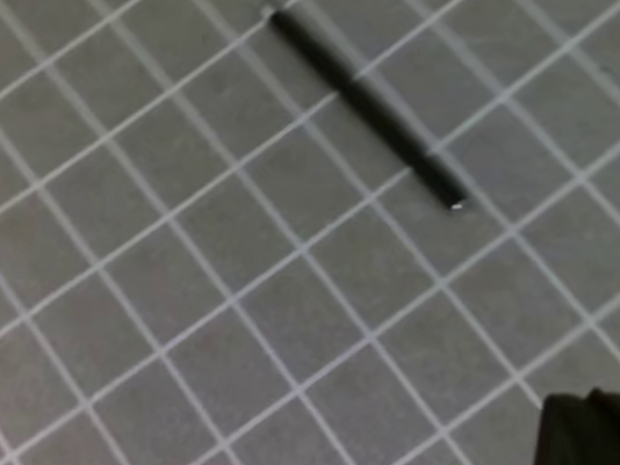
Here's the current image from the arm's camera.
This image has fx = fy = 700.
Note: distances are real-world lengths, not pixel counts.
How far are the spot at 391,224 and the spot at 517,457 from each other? Straight line: 11.1 cm.
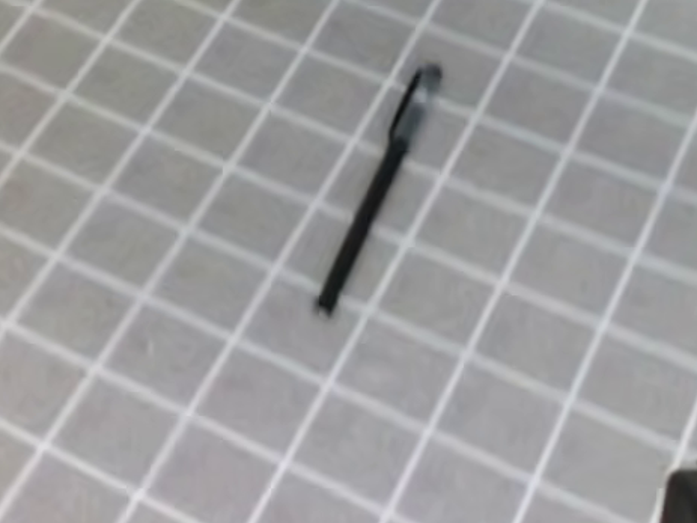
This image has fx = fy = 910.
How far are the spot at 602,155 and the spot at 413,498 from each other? Straight line: 19.3 cm.
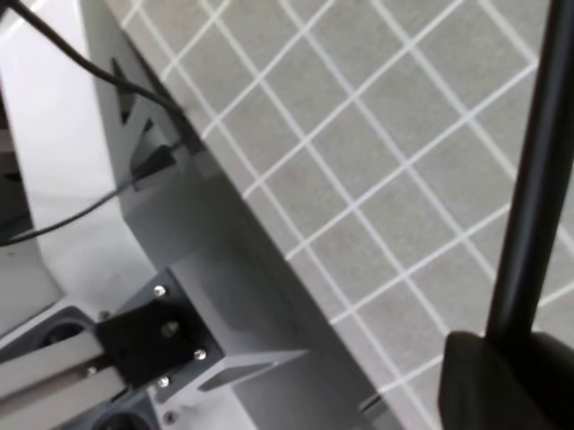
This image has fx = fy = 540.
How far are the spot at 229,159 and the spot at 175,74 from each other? Straight line: 6.5 cm.
